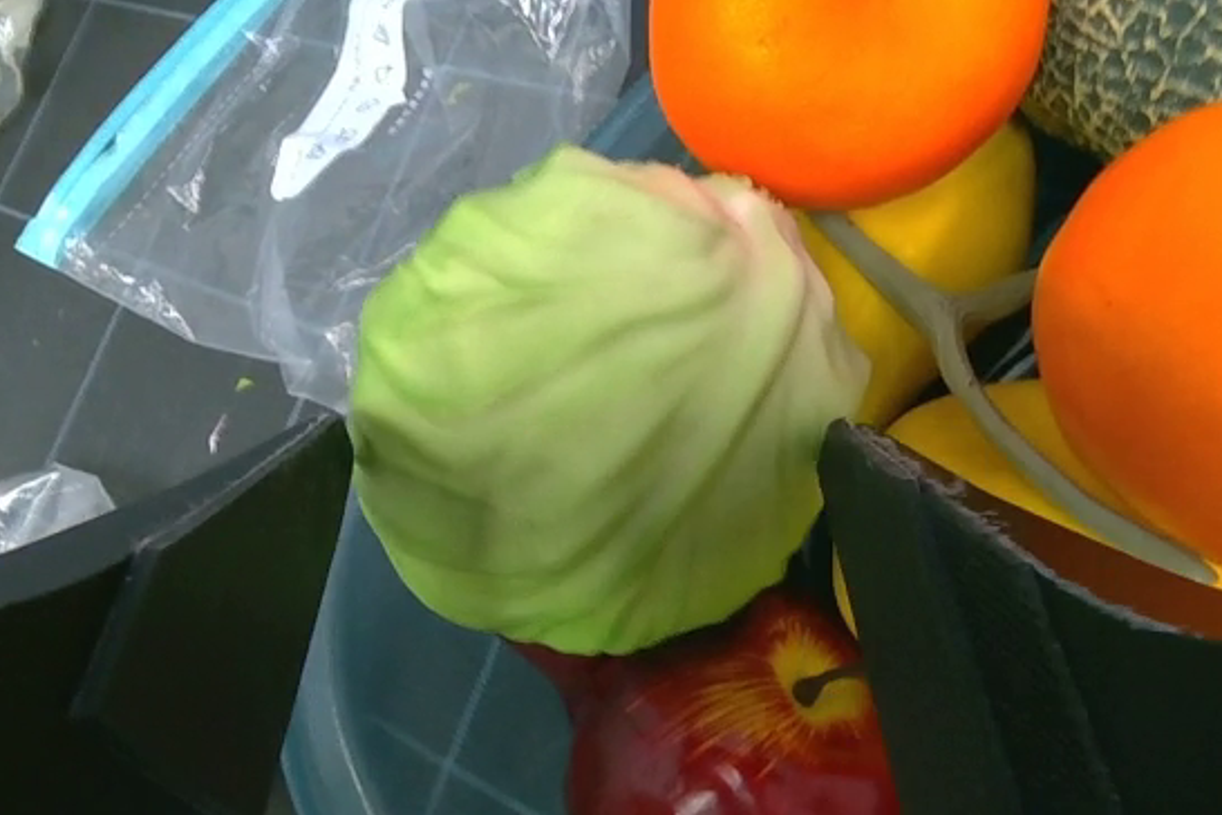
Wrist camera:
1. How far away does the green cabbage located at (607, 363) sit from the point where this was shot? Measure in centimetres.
Roughly 13.4 centimetres.
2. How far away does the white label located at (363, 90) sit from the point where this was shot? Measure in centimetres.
Roughly 31.7 centimetres.
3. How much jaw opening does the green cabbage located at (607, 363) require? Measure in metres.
Just about 0.078 metres.
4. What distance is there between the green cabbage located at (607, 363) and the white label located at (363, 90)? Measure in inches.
8.8 inches
